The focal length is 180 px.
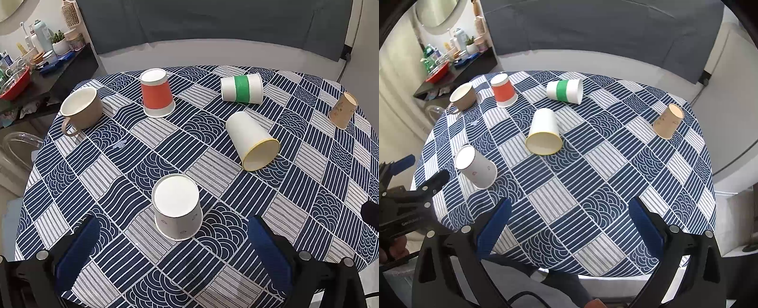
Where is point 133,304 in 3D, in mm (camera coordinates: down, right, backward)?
(222, -78, -192)

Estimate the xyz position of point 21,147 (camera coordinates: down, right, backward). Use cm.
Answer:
(-5.5, -88.8, -67.0)

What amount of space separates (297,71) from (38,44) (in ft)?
3.976

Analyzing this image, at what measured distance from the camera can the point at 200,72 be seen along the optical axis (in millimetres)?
494

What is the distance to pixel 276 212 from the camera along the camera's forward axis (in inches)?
10.74

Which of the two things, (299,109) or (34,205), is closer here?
(34,205)

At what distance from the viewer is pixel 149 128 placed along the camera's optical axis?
0.376 meters

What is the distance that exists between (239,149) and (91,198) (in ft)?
0.905

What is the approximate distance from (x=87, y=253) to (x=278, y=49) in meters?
0.898

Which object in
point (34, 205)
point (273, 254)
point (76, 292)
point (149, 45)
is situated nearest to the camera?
point (273, 254)

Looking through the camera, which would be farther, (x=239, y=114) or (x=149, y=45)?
(x=149, y=45)

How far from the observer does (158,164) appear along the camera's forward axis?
13.02 inches

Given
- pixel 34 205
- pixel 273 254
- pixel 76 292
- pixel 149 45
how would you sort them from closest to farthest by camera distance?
1. pixel 273 254
2. pixel 76 292
3. pixel 34 205
4. pixel 149 45

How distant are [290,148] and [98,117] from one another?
0.435 meters

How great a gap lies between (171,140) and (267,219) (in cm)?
22.9

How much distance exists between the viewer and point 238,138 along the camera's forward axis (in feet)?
0.982

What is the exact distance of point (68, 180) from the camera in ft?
1.037

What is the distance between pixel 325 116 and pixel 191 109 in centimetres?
37.4

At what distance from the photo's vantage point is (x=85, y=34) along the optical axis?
0.566 meters

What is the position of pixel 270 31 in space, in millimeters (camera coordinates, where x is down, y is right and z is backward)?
(-511, 349, -582)

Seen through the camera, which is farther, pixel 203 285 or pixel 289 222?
pixel 289 222

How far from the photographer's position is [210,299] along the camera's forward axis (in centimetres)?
20.1

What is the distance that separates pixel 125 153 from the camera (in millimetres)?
350
